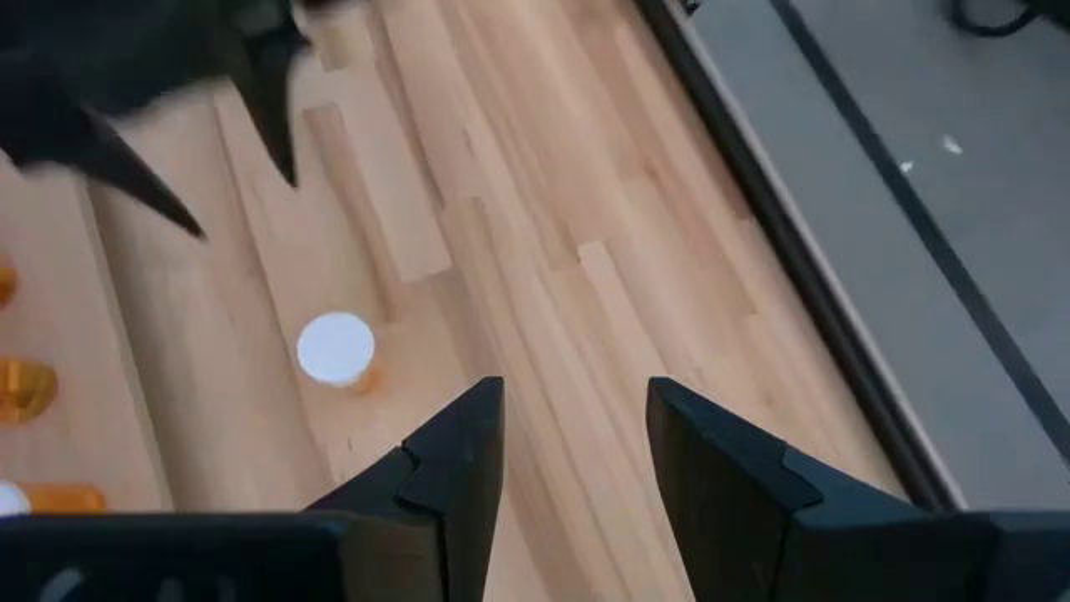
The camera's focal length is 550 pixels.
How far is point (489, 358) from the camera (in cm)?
40.5
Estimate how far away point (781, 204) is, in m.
0.45
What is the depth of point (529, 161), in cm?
45.7
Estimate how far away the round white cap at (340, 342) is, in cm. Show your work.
Actual size ≈ 4.4 cm
Edges: (309, 374), (362, 321)
Apparent size = √((362 - 309)² + (374 - 321)²) = 75 px
Depth = focal length · actual size / apparent size = 550 · 4.4 / 75 = 32.3 cm
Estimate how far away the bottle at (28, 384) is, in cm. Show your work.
Actual size ≈ 3.6 cm
Edges: (28, 360), (28, 420)
Apparent size = 420 - 360 = 60 px
Depth = focal length · actual size / apparent size = 550 · 3.6 / 60 = 33.0 cm
